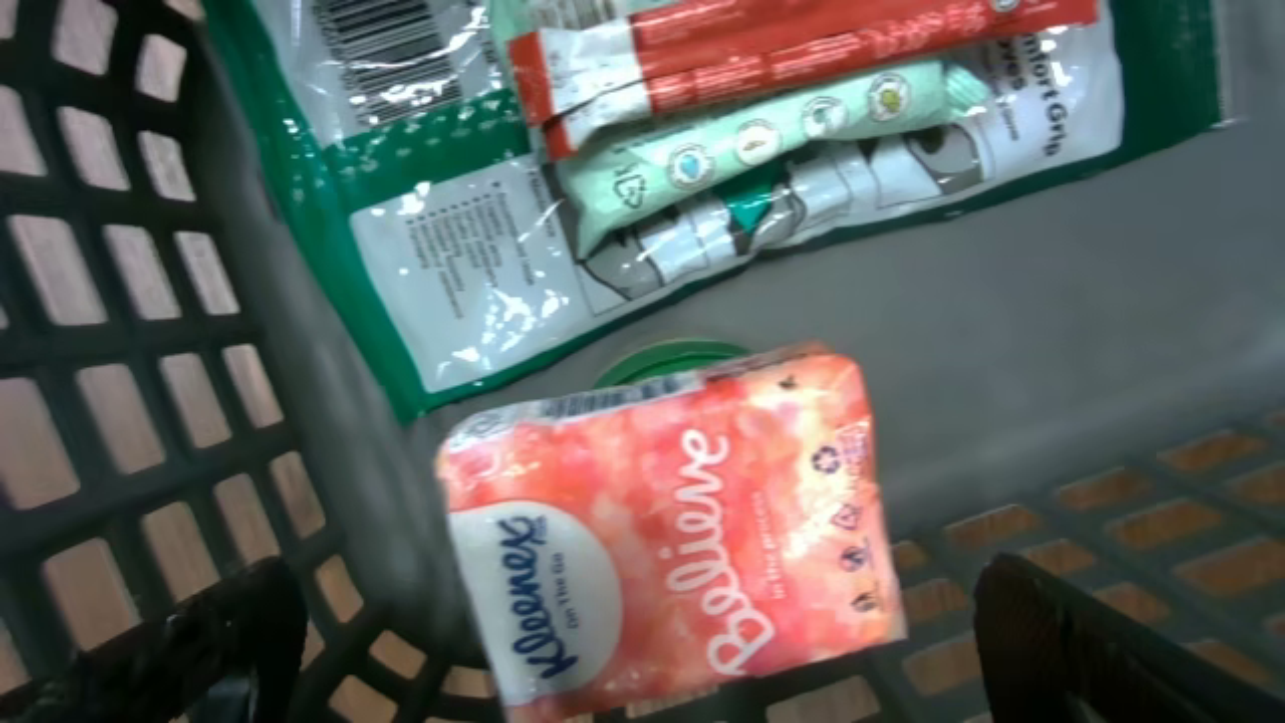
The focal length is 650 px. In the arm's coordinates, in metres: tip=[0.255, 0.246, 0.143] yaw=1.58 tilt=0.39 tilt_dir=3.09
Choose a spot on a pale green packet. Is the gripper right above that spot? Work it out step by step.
Pale green packet: pixel (663, 159)
Where the gripper would land: (634, 439)
Error right in the picture ≈ 0.008 m
Error up in the picture ≈ 0.083 m
Picture right, in the arm's axes = (cos(yaw), sin(yaw)) = (cos(1.58), sin(1.58)) = (-0.009, 1.000)
Picture up, in the arm's axes = (-sin(yaw), cos(yaw)) = (-1.000, -0.009)
Move = error right × picture right + error up × picture up = 0.008 × (-0.009, 1.000) + 0.083 × (-1.000, -0.009) = (-0.083, 0.007) m
New position = tip + move = (0.255, 0.246) + (-0.083, 0.007) = (0.172, 0.253) m
Length of the move = √((-0.083)² + 0.007²) = 0.083 m
Lined up (within 0.02 m)? 0.083 ≥ 0.02, so no
